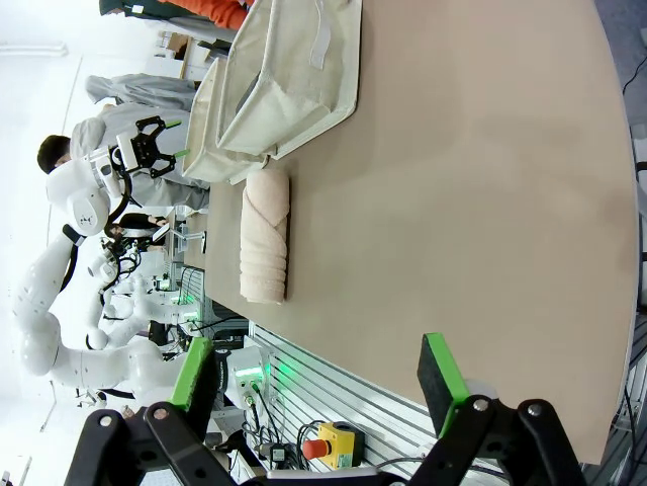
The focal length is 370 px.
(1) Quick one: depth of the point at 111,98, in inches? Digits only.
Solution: 91.0
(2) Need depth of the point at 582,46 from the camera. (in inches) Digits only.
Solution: 7.3
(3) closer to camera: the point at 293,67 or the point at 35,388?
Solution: point at 293,67
